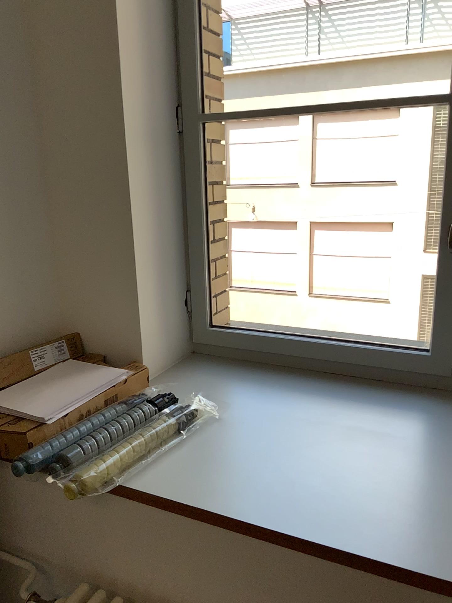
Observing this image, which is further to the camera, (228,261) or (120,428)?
(228,261)

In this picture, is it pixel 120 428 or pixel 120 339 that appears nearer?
pixel 120 428

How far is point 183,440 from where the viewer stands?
3.97ft

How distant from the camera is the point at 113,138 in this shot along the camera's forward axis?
140 cm

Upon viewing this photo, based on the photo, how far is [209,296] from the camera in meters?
1.80

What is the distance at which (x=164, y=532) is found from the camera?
1.04 meters

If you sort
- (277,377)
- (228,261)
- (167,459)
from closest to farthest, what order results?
(167,459) → (277,377) → (228,261)

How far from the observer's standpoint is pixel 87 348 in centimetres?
162

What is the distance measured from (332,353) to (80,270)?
2.70 ft

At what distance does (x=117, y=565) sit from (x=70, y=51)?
1321 millimetres

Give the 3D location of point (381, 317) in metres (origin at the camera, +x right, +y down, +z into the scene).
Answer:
(0.63, 0.09, 2.02)

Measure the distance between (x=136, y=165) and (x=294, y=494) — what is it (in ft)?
3.19

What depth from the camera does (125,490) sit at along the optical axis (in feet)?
3.46

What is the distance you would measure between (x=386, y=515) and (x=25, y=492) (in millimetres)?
833

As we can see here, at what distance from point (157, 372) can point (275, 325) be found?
0.65m

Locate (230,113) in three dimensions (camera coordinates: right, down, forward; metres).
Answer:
(0.02, -0.54, 1.50)

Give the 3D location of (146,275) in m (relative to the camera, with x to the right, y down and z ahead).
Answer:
(-0.24, -0.06, 1.54)

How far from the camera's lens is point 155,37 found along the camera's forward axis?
1475 millimetres

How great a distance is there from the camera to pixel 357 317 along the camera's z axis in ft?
6.93

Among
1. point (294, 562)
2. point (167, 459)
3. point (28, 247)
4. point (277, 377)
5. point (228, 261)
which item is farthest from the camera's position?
point (228, 261)

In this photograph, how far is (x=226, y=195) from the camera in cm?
299

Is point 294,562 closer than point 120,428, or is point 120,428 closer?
point 294,562

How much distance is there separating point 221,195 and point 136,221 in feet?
1.70
